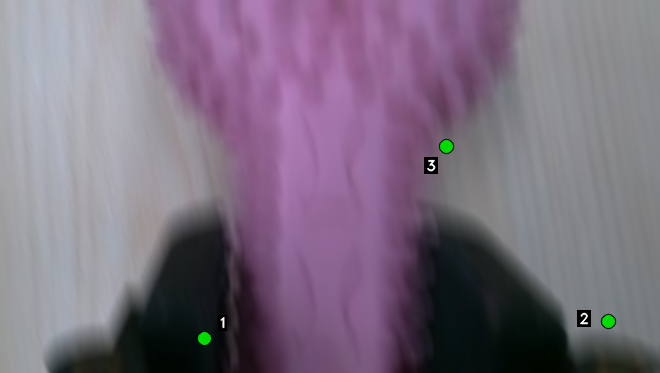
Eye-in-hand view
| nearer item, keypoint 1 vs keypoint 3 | keypoint 1 |
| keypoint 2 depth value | 12.0 cm |
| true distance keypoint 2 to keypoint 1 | 8.6 cm |
